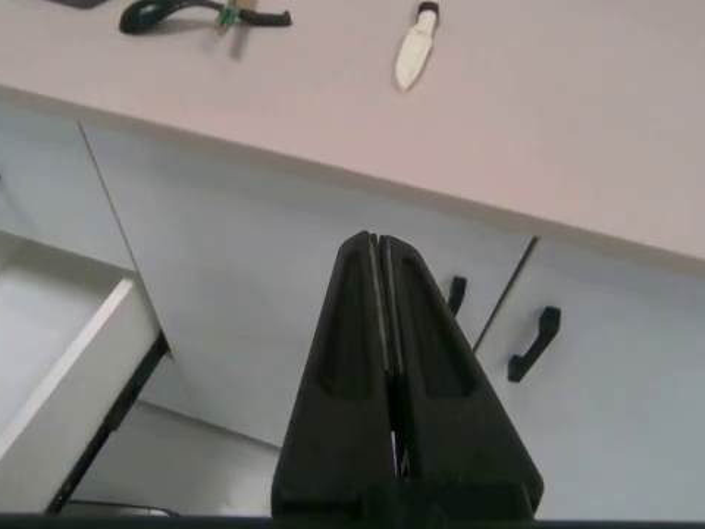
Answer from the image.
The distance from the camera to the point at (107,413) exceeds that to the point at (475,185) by 0.264 meters.
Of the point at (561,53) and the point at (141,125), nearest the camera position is the point at (141,125).
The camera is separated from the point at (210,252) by 0.498 meters.
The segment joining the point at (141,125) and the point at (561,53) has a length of 0.492 meters.
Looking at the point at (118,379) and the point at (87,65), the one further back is the point at (118,379).
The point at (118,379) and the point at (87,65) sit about 0.409 meters from each other.
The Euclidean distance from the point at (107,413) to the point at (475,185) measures 0.565 meters.
